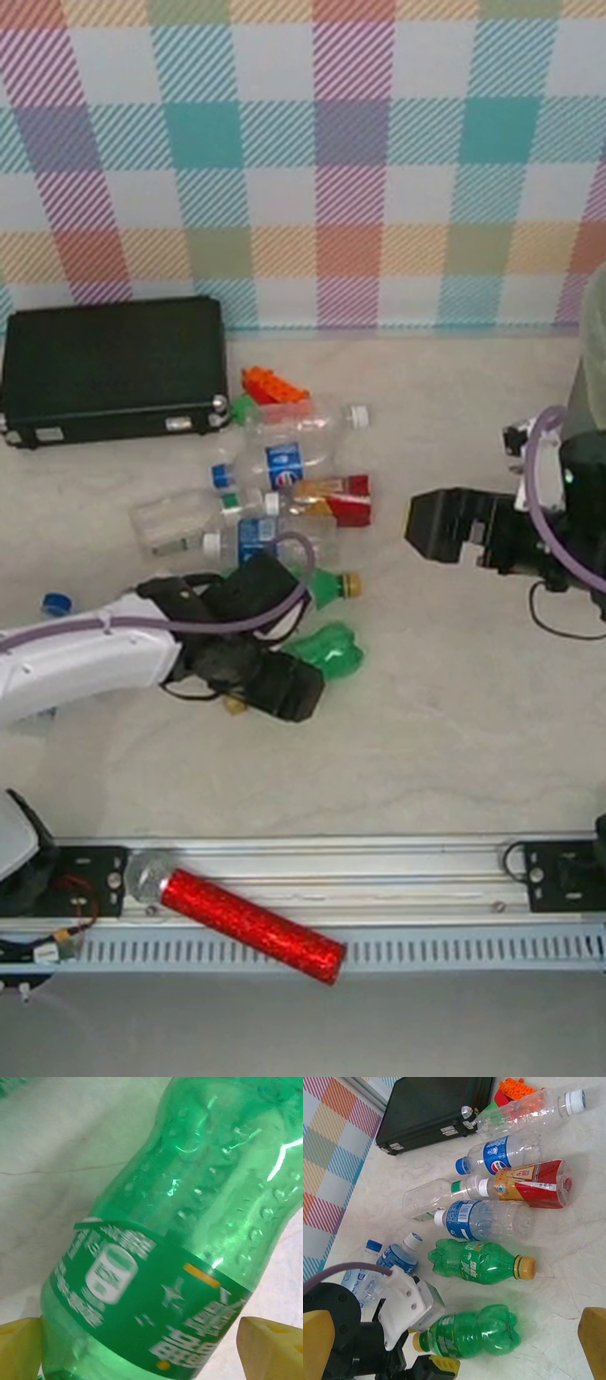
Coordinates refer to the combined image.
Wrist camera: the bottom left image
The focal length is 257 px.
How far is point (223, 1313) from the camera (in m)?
0.070
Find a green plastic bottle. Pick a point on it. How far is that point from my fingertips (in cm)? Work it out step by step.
Where the fingertips would meet: pixel (140, 1331), depth ~ 9.3 cm
Green plastic bottle: pixel (207, 1207), depth ~ 6.7 cm
Forward = object depth - fingertip depth = 6.7 - 9.3 = -2.6 cm
Right of the fingertips ~ 1.7 cm
Down from the fingertips ~ -4.2 cm
Distance = sqrt(forward**2 + right**2 + down**2) = sqrt((-2.6)**2 + 1.7**2 + (-4.2)**2) = 5.2 cm
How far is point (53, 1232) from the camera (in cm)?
11.4
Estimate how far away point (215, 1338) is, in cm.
7.4
